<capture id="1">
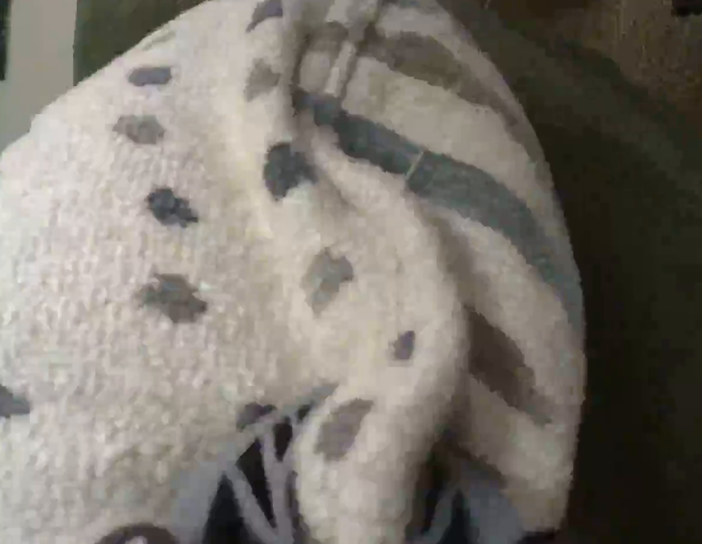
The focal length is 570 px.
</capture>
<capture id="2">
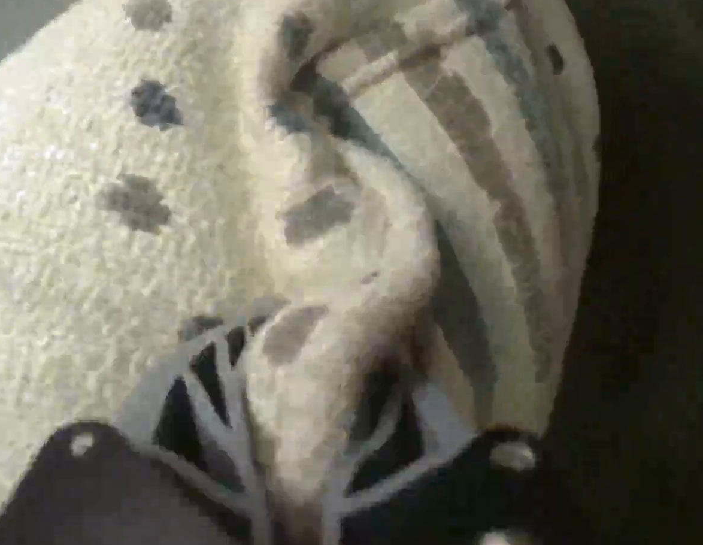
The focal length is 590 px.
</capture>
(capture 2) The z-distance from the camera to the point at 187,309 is 10.4 cm.
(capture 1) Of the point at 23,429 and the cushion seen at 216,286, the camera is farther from the cushion seen at 216,286.
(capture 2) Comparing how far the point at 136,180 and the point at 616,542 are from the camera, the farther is the point at 616,542.
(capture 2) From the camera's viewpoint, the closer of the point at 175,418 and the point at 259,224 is the point at 175,418.
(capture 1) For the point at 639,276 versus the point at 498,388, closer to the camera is the point at 498,388.
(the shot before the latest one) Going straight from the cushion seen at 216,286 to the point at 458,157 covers 6.5 cm.
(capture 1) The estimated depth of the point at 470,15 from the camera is 48.7 cm.
